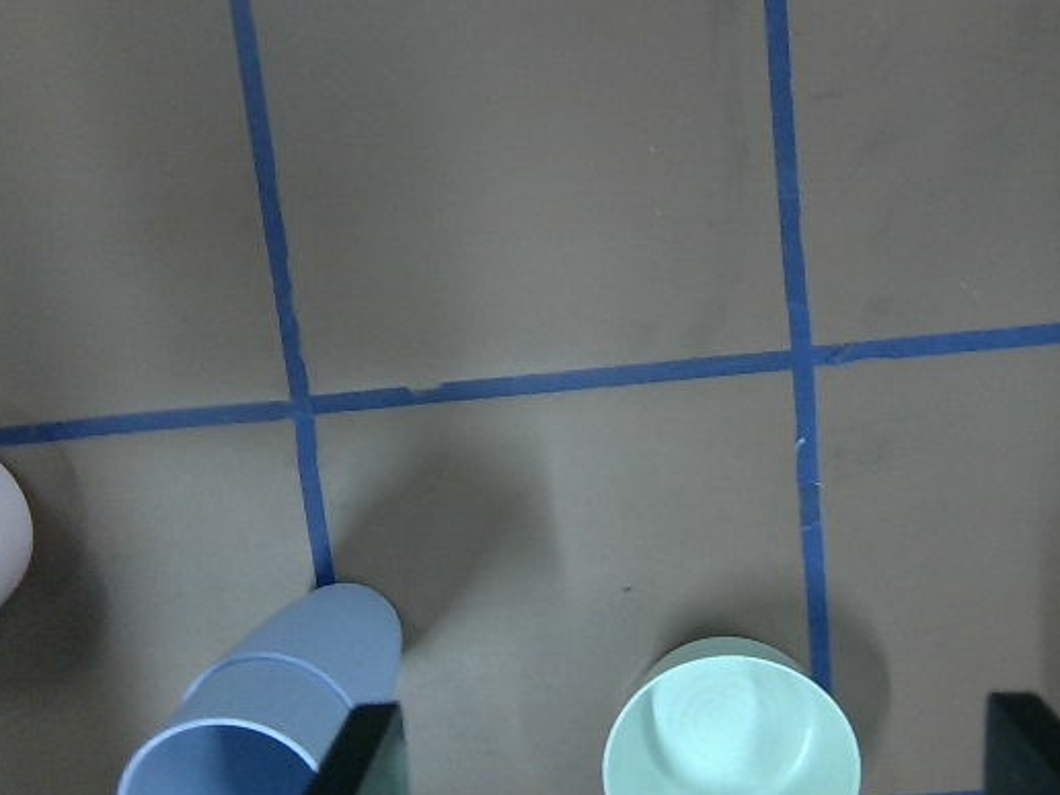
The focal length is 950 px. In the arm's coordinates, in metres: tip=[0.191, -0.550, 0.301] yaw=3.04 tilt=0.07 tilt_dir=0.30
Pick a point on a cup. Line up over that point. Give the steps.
Cup: pixel (730, 767)
Going straight down, the gripper lands at: (688, 420)
Gap right in the picture ≈ 0.021 m
Gap up in the picture ≈ -0.182 m
Picture right, in the arm's axes = (cos(yaw), sin(yaw)) = (cos(3.04), sin(3.04)) = (-0.995, 0.101)
Picture up, in the arm's axes = (-sin(yaw), cos(yaw)) = (-0.101, -0.995)
Move = gap right · picture right + gap up · picture up = 0.021 · (-0.995, 0.101) + (-0.182) · (-0.101, -0.995) = (-0.003, 0.183) m
Goal = tip + move = (0.191, -0.550) + (-0.003, 0.183) = (0.188, -0.367) m
Distance to move = √((-0.003)² + 0.183²) = 0.183 m
Lined up before moving (within 0.02 m)? 0.183 ≥ 0.02, so no
